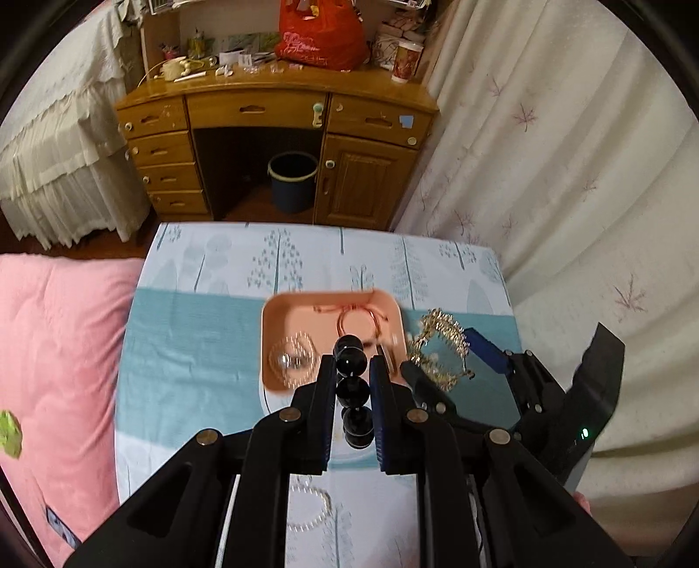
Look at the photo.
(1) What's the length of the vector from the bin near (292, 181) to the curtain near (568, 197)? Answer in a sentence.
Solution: The straight-line distance between the bin near (292, 181) and the curtain near (568, 197) is 103.0 cm.
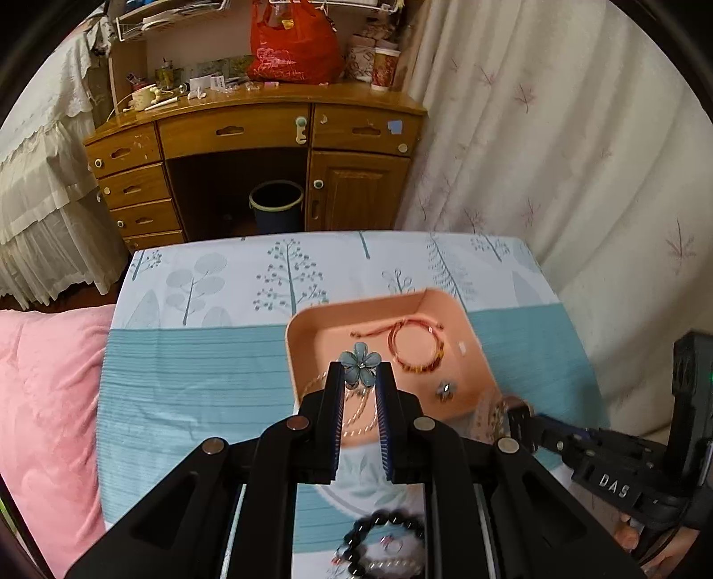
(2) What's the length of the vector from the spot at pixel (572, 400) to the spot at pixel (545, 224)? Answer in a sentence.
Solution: The straight-line distance between the spot at pixel (572, 400) and the spot at pixel (545, 224) is 32.7 cm.
